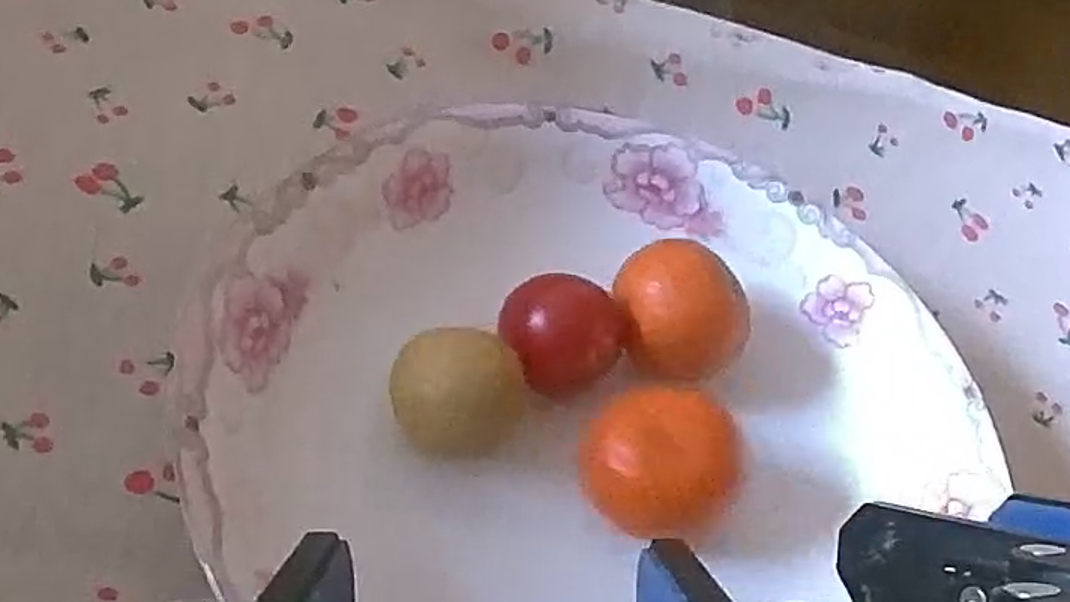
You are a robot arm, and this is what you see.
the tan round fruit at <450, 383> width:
2.9 centimetres
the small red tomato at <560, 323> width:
2.5 centimetres
